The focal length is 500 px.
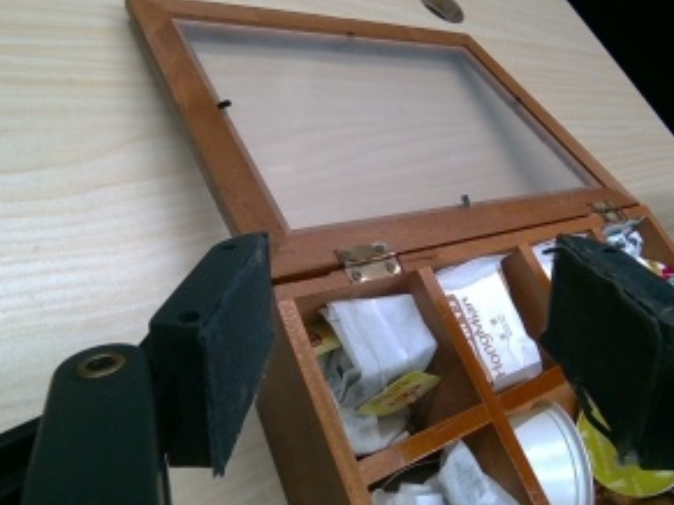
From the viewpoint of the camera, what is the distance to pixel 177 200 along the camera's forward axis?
0.762 feet

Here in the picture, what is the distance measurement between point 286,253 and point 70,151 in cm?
11.3

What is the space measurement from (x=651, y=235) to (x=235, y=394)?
30.4 centimetres

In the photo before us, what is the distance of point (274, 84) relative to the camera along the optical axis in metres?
0.30

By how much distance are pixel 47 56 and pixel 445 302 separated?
217 mm

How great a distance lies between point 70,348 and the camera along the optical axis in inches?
7.28

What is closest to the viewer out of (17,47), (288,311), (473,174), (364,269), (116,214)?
(288,311)

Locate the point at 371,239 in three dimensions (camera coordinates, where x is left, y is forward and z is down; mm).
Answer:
(-14, 203, -5)

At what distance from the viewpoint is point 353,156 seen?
0.29 metres

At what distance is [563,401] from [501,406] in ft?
0.15

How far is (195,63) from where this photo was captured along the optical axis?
24.8cm

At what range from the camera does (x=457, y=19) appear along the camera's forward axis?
44.1 centimetres

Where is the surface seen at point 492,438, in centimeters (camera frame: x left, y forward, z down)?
(-5.6, 17.7, 6.7)

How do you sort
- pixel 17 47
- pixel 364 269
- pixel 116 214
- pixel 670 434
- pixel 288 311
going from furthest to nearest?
pixel 17 47 > pixel 116 214 > pixel 364 269 > pixel 288 311 > pixel 670 434

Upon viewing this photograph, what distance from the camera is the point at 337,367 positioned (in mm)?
191

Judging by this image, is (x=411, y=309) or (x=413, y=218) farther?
(x=413, y=218)

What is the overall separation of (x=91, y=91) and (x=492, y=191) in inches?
9.37

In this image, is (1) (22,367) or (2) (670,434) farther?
(1) (22,367)

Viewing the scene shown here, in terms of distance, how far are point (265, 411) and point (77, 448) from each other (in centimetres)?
14.3

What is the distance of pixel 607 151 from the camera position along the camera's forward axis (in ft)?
1.42

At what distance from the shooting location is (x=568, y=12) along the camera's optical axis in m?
0.57

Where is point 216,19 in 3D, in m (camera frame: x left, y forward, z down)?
(0.067, 0.284, -0.130)
